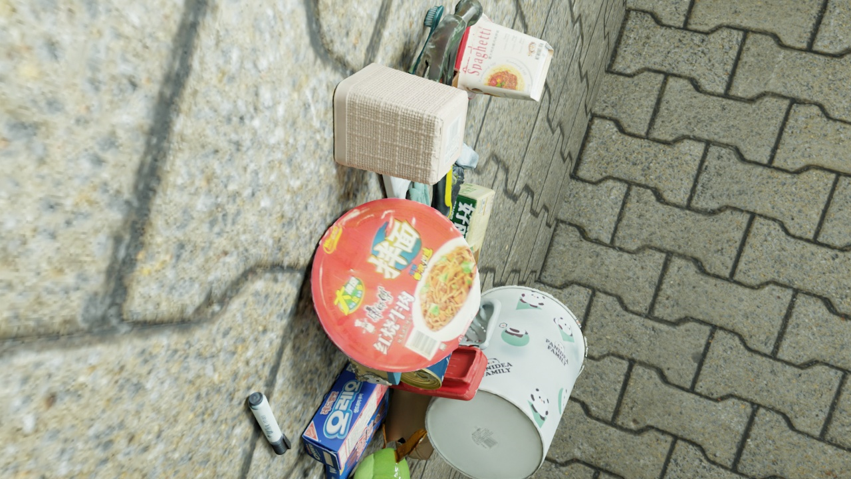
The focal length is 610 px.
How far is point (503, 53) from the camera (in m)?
0.806
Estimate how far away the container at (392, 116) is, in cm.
62.1
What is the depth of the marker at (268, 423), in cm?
65.5
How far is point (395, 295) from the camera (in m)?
0.659
